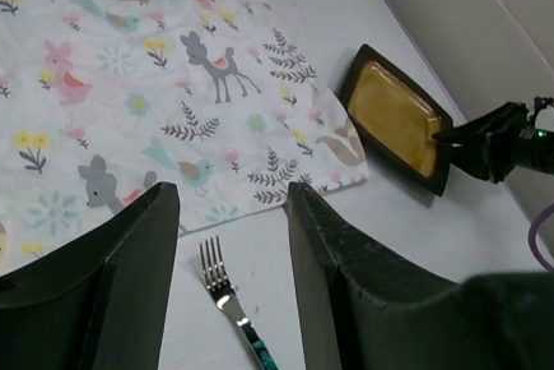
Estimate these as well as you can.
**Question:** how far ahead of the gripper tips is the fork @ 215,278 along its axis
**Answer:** roughly 10.2 cm

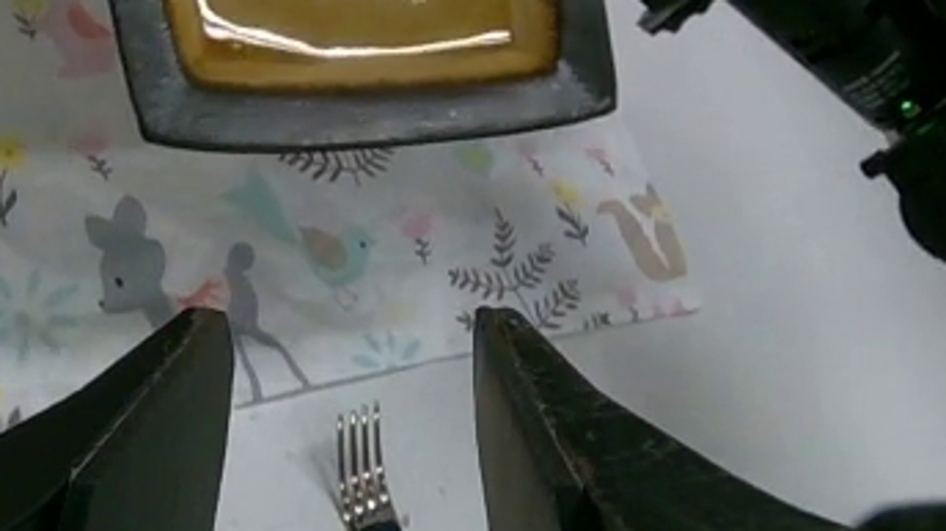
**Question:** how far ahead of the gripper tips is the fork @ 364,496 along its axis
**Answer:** roughly 10.4 cm

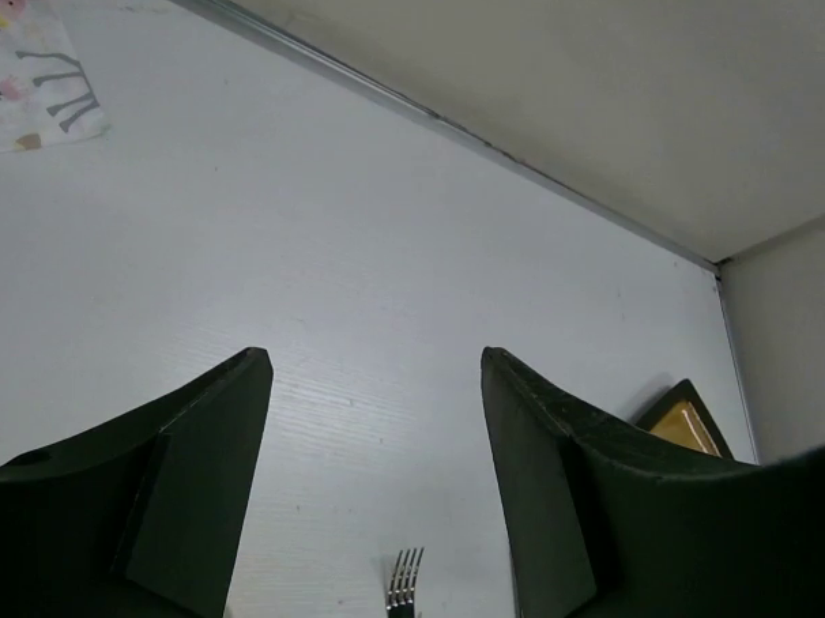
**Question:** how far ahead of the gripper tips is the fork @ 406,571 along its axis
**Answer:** roughly 1.5 cm

